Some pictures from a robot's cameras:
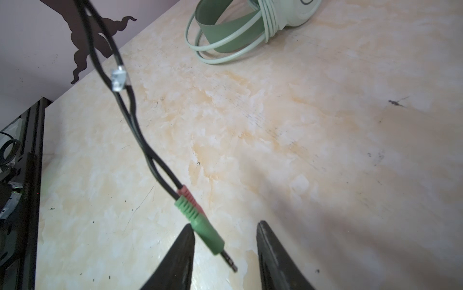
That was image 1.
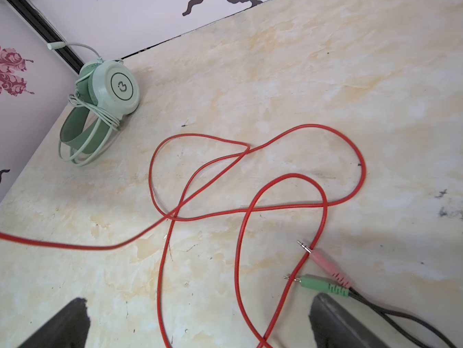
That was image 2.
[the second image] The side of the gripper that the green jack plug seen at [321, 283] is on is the right.
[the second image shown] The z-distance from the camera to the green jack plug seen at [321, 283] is one hundred eighty-seven millimetres.
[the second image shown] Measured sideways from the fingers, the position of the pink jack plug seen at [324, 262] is one hundred seven millimetres right.
